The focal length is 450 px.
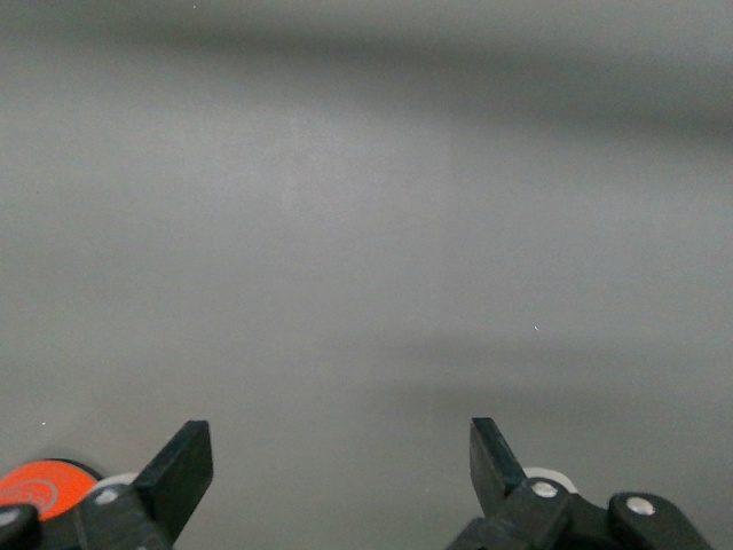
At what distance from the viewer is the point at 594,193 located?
23.26 inches

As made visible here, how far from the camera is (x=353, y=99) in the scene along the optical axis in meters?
0.585

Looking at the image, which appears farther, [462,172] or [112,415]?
[112,415]

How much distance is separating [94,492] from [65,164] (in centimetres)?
63.2

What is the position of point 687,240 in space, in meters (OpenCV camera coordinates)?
(0.430, -0.054, 0.595)

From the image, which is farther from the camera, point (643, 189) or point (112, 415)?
point (112, 415)

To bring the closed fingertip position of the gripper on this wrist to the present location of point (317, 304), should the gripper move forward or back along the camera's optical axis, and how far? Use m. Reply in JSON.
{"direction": "forward", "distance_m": 0.454}

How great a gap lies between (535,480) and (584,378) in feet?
1.895

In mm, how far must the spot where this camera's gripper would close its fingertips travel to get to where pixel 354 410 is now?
487

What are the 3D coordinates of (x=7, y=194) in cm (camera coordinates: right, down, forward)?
(-50.3, -11.9, 61.0)

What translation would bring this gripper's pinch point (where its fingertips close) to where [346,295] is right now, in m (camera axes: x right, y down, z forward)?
(-0.022, -0.041, 0.451)

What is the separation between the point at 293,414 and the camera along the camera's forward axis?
0.638 metres

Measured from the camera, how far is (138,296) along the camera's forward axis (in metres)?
0.624

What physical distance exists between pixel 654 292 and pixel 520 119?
299 millimetres

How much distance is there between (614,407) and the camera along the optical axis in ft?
2.047

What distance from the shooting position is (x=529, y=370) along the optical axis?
621mm

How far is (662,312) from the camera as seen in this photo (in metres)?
0.607

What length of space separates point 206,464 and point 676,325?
66.2cm

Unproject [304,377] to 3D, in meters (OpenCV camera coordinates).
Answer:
(-0.094, 0.139, 0.631)

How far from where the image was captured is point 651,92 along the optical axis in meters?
0.574

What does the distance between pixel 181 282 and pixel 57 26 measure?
37.0 centimetres

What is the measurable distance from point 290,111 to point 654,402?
0.646 metres

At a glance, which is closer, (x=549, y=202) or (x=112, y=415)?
(x=549, y=202)

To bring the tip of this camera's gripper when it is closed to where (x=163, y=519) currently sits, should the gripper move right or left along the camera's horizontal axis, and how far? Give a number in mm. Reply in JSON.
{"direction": "left", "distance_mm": 46}

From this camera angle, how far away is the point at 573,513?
10.0cm
